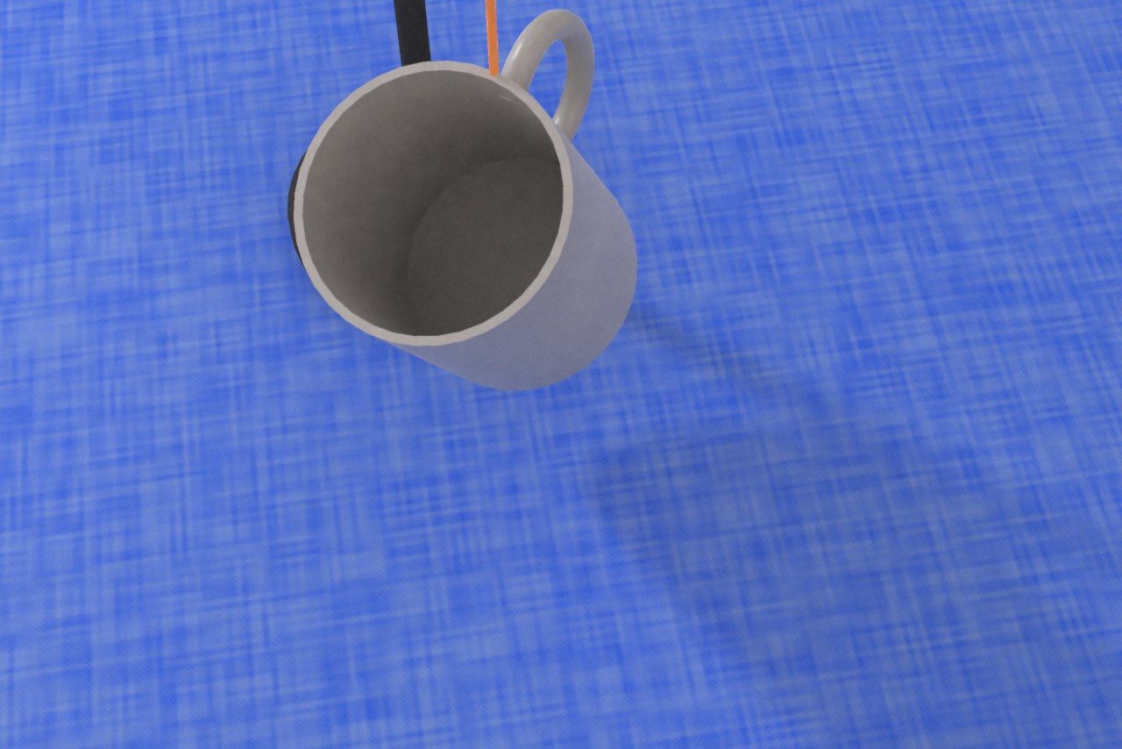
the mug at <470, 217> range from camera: 624 mm
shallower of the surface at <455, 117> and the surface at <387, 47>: The surface at <455, 117>
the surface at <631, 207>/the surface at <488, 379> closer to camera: The surface at <488, 379>
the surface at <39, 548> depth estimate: 631 mm
